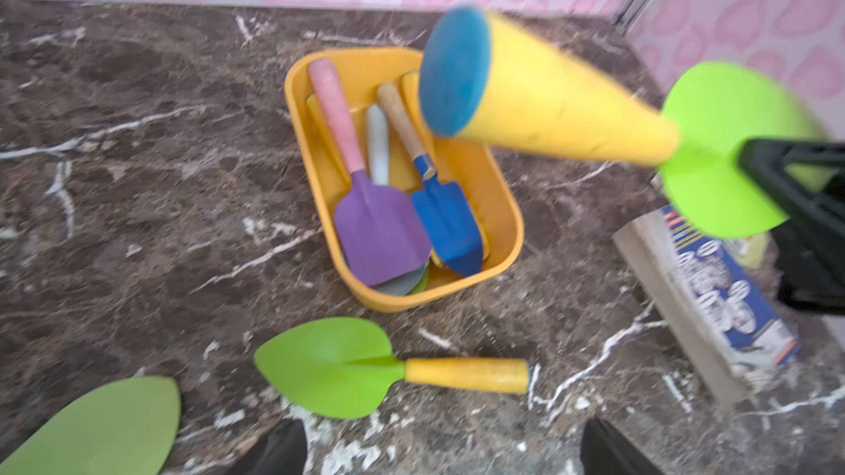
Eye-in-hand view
In the direction the gripper is pointing, how far off is the purple shovel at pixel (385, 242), in cm? Leave out the unit.
Answer: 19.9
How far is the purple shovel laterally from where the fingertips are, in cm?
Answer: left 4.9
